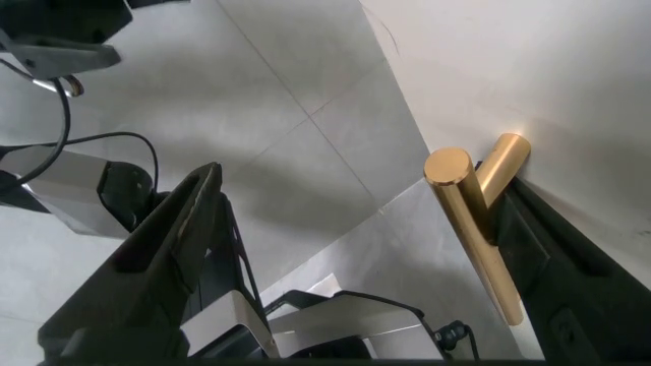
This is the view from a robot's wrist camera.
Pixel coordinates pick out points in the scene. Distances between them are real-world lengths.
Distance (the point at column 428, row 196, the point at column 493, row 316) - 32.0 cm
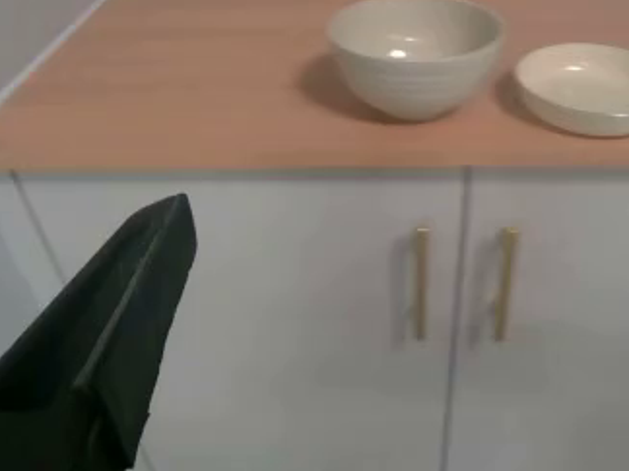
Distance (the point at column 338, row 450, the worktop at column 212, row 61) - 49.9 cm
